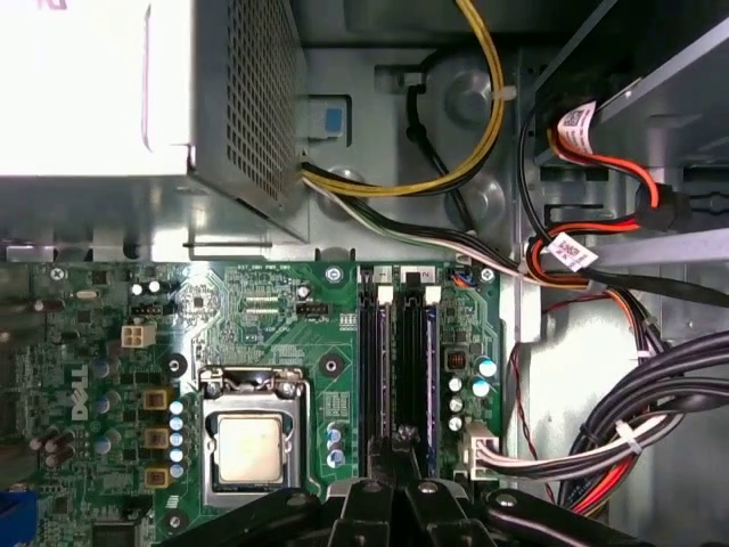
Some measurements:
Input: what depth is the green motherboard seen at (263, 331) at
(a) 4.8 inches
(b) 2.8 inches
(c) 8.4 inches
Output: (c)
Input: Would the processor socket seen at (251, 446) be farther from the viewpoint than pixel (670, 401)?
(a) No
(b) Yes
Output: (b)
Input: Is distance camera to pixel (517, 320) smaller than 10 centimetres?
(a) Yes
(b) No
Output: (b)
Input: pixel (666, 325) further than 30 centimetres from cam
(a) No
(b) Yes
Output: (a)
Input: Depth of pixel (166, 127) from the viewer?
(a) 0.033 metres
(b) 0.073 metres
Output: (b)
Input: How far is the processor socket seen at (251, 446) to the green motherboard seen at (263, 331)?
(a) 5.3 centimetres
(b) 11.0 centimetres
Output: (a)
